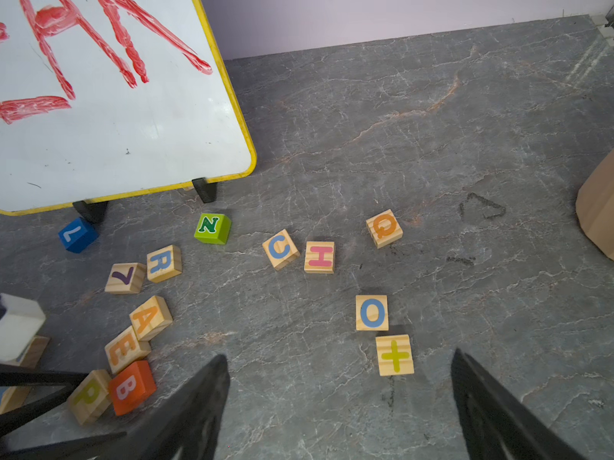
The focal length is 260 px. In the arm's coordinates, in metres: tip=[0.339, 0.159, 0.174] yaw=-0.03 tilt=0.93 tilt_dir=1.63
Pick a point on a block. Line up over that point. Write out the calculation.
Block: at (134, 385)
Going straight down, the gripper lands at: (360, 366)
Gap right in the image ≈ -0.209 m
Gap up in the image ≈ -0.016 m
Image right, in the arm's axes = (cos(yaw), sin(yaw)) = (cos(-0.03), sin(-0.03)) = (1.000, -0.030)
Image up, in the arm's axes = (-sin(yaw), cos(yaw)) = (0.030, 1.000)
Move = gap right × image right + gap up × image up = -0.209 × (1.000, -0.030) + (-0.016) × (0.030, 1.000) = (-0.209, -0.010) m
Goal = tip + move = (0.339, 0.159) + (-0.209, -0.010) = (0.130, 0.149) m
Length of the move = √((-0.209)² + (-0.010)²) = 0.209 m
Lined up before the move (within 0.02 m)? 0.209 ≥ 0.02, so no
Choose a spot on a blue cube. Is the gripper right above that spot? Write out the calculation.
Blue cube: at (77, 235)
Going straight down, the gripper lands at: (360, 366)
Gap right in the image ≈ -0.333 m
Gap up in the image ≈ 0.128 m
Image right, in the arm's axes = (cos(yaw), sin(yaw)) = (cos(-0.03), sin(-0.03)) = (1.000, -0.030)
Image up, in the arm's axes = (-sin(yaw), cos(yaw)) = (0.030, 1.000)
Move = gap right × image right + gap up × image up = -0.333 × (1.000, -0.030) + 0.128 × (0.030, 1.000) = (-0.329, 0.138) m
Goal = tip + move = (0.339, 0.159) + (-0.329, 0.138) = (0.010, 0.297) m
Length of the move = √((-0.329)² + 0.138²) = 0.357 m
Lined up (within 0.02 m)? 0.357 ≥ 0.02, so no
